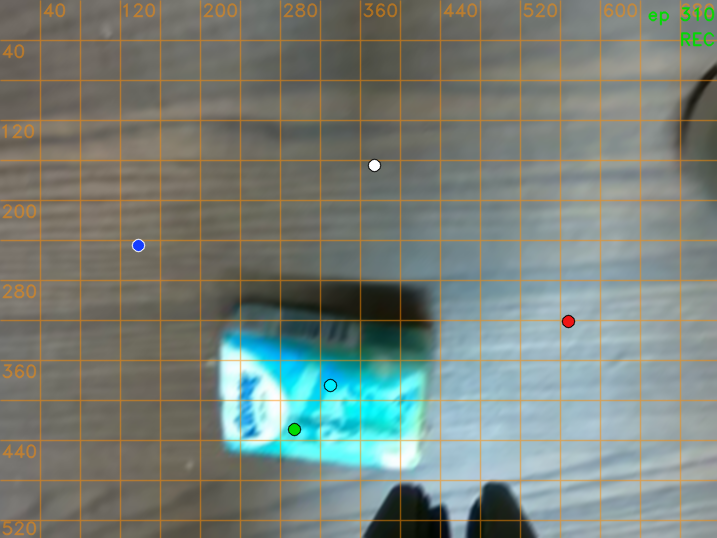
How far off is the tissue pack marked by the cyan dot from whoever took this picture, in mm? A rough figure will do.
Somewhere near 246mm.
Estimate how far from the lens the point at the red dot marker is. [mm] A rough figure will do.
It's about 253mm away.
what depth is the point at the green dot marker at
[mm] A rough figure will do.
Roughly 255mm.
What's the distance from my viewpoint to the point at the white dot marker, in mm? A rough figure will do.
237mm or so.
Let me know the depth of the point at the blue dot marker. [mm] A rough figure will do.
Roughly 263mm.
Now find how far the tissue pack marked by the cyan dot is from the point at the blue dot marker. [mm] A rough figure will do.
Straight line: 88mm.
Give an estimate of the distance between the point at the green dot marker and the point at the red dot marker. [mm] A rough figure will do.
It's about 110mm.
